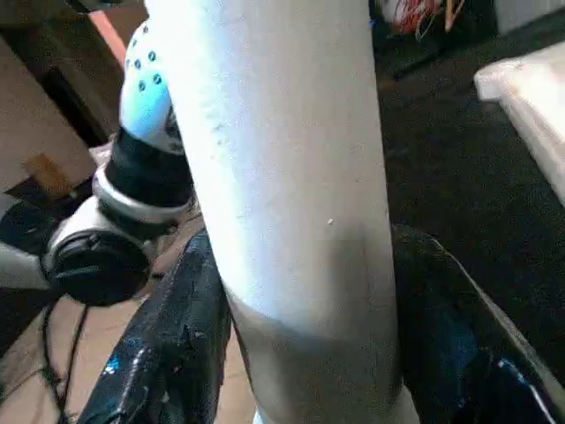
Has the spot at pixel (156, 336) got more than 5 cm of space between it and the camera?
yes
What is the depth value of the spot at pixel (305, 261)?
About 6.3 cm.
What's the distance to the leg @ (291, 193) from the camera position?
Approximately 5.9 cm.
